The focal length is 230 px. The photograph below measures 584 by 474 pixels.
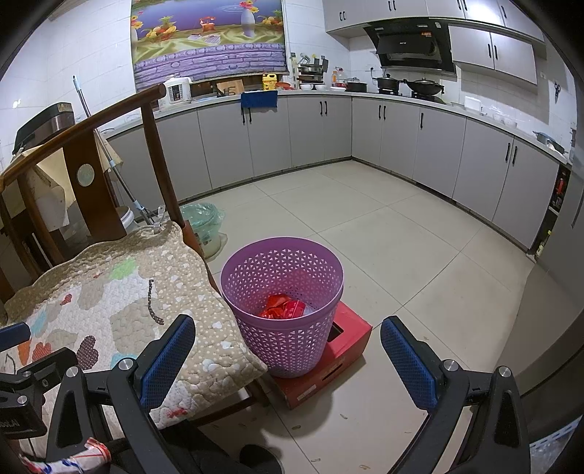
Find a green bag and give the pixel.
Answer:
(204, 222)

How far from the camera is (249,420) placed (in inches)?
20.14

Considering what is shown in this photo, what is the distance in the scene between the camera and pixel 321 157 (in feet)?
6.849

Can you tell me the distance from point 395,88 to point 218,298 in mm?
2418

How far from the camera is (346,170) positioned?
6.574 ft

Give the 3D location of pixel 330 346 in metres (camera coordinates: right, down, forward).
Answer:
(0.110, 0.239, 0.526)

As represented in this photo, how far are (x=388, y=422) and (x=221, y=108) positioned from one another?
197.6cm

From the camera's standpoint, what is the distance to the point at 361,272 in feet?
3.160

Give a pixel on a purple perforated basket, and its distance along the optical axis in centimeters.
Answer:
[282, 291], 53.0 centimeters

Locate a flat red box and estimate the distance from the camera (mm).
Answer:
[338, 361], 525 mm

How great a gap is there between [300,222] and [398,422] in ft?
3.671

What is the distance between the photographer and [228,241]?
121.1cm

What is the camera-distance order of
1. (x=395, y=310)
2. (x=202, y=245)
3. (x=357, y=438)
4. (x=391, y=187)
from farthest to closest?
1. (x=391, y=187)
2. (x=202, y=245)
3. (x=395, y=310)
4. (x=357, y=438)

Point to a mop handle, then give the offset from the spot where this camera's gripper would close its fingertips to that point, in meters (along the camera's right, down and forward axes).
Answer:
[108,157], offset (-0.894, -0.509, 0.657)

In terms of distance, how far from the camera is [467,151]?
1.116m

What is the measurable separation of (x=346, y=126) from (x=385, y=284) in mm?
1825

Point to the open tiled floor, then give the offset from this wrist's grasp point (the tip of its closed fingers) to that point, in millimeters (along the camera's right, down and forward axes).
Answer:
[401,255], offset (576, -17, 901)

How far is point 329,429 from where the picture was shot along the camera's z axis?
477 mm

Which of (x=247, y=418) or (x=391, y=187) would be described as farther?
(x=391, y=187)

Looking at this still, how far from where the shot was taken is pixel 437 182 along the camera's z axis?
1.486 m

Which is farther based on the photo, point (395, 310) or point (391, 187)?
point (391, 187)

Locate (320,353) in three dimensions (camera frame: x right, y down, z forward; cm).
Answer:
(7.3, 22.3, 45.2)
